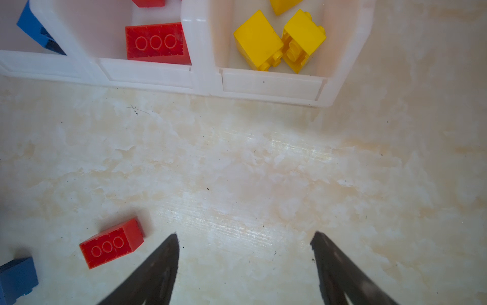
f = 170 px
Query: Sweeping your eyes left to right across the picture, which one do you see second, the glossy red square plastic brick seen at column 117, row 242 or the yellow lego seen at column 303, row 36? Format: JSON
Result: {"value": "the yellow lego"}
Query: If the glossy red square plastic brick seen at column 117, row 242 and the yellow lego seen at column 303, row 36 were accidentally swapped, on which side of the yellow lego seen at column 303, row 36 would the glossy red square plastic brick seen at column 117, row 242 then be, right or left? Format: JSON
Result: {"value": "right"}
